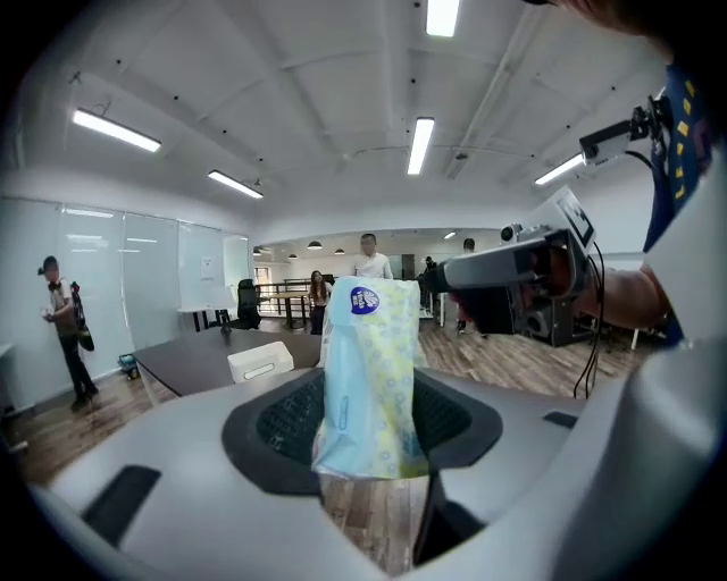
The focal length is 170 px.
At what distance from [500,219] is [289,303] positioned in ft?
17.87

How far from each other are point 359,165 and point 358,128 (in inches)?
42.26

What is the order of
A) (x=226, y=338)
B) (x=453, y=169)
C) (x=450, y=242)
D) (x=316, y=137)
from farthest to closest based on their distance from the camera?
1. (x=450, y=242)
2. (x=453, y=169)
3. (x=316, y=137)
4. (x=226, y=338)

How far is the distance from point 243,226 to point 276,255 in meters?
2.55

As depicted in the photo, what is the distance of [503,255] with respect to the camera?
105 millimetres

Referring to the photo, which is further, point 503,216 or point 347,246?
point 347,246

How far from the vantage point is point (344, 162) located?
3.35m

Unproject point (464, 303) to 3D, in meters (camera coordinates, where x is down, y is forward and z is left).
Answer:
(0.017, 0.164, -0.106)

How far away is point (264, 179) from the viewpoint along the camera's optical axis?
3.49m

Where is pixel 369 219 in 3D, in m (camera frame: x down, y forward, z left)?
(-1.616, 3.900, -0.168)

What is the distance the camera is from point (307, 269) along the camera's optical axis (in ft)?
22.18

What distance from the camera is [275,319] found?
14.186ft

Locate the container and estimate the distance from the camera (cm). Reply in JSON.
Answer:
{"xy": [259, 362], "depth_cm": 57.0}

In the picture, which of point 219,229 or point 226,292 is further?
point 219,229

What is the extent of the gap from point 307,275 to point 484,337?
6.32 metres

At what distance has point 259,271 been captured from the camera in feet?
21.73

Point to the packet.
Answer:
(369,387)

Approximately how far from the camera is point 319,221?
13.264 feet

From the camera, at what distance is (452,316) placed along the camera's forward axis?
137.25 inches
